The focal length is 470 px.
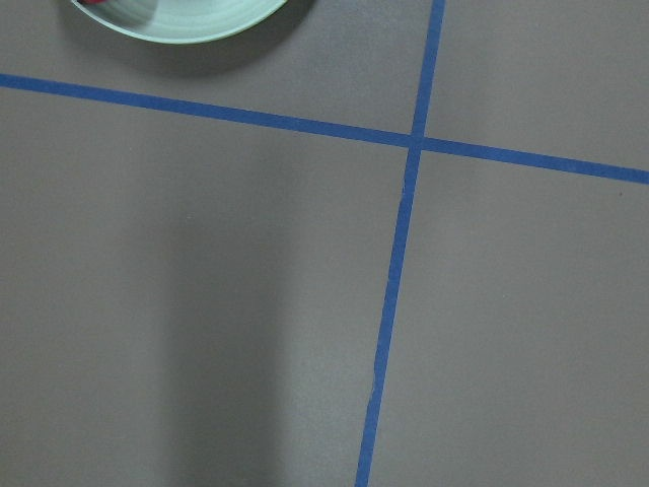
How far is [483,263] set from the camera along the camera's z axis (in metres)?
0.382

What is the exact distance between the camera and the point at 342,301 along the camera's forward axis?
383mm

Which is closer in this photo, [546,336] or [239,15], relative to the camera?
[239,15]

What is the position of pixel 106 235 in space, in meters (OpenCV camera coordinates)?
(-0.177, -0.005, 0.381)

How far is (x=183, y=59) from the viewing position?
376 mm

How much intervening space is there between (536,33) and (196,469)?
1.481 feet

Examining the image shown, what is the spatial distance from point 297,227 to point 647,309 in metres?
0.296

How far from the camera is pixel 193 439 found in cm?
38.8

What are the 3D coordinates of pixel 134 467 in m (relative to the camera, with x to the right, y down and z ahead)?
(-0.159, 0.188, 0.389)

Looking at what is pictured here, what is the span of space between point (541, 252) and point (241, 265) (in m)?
0.244

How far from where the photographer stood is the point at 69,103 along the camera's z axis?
377 mm

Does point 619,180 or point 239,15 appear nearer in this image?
point 239,15

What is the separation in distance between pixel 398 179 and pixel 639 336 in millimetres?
238

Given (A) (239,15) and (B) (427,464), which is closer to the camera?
(A) (239,15)

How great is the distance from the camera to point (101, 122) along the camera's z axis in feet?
1.238

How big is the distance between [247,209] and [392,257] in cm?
12.4

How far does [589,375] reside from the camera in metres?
0.386

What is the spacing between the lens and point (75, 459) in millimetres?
388

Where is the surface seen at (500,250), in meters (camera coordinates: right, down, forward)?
(0.143, 0.007, 0.382)

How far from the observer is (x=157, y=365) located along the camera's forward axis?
1.263 feet

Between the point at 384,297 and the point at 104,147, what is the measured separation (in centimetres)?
25.8
